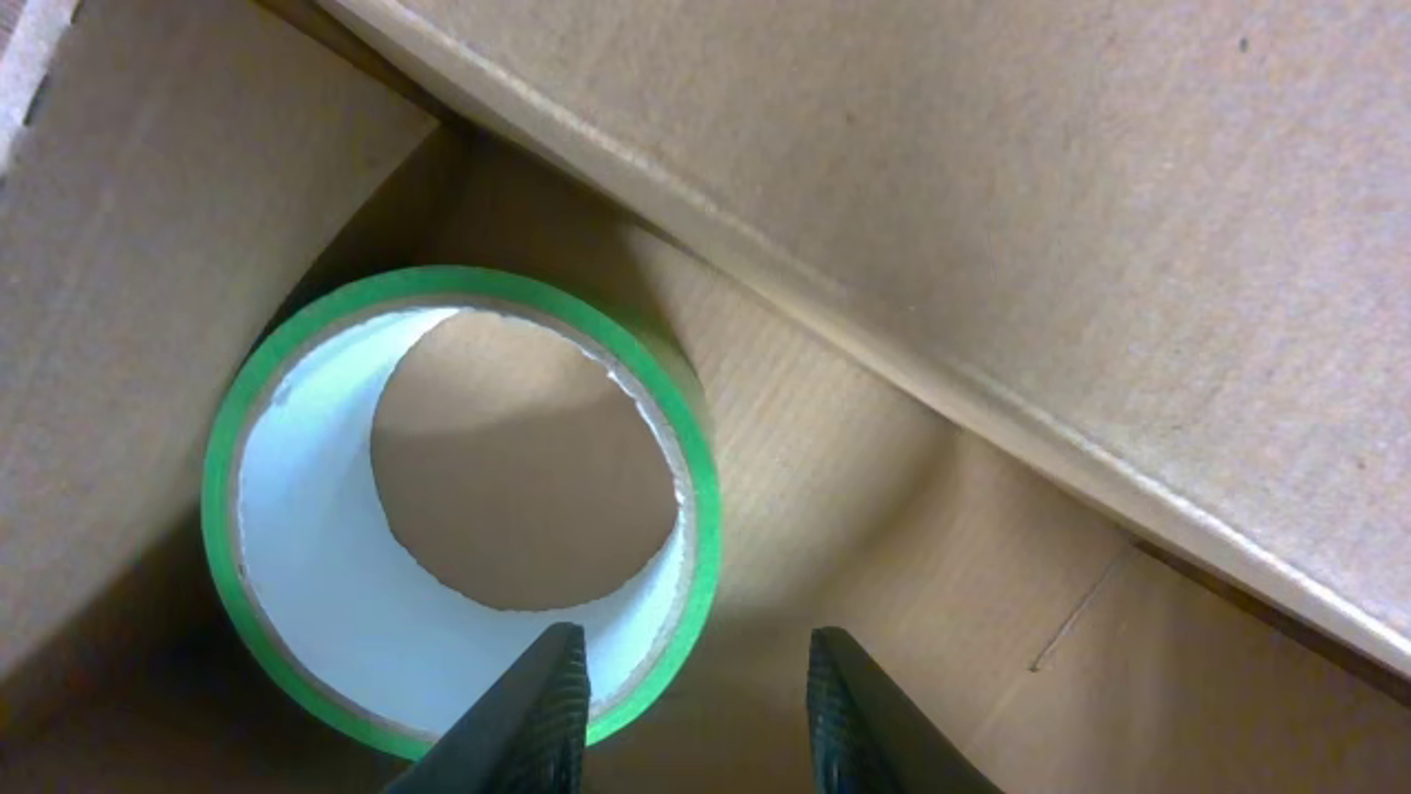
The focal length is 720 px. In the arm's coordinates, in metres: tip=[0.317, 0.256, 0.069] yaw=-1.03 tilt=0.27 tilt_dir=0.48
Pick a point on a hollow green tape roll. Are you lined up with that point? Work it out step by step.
Hollow green tape roll: pixel (287, 453)
Where the gripper would land: (696, 566)
Gap right in the image ≈ -0.079 m
Gap up in the image ≈ 0.017 m
Image right, in the arm's axes = (cos(yaw), sin(yaw)) = (cos(-1.03), sin(-1.03)) = (0.515, -0.857)
Image up, in the arm's axes = (-sin(yaw), cos(yaw)) = (0.857, 0.515)
Move = gap right × image right + gap up × image up = -0.079 × (0.515, -0.857) + 0.017 × (0.857, 0.515) = (-0.026, 0.076) m
New position = tip + move = (0.317, 0.256) + (-0.026, 0.076) = (0.291, 0.332) m
Length of the move = √((-0.026)² + 0.076²) = 0.080 m
Lined up (within 0.02 m)? 0.080 ≥ 0.02, so no
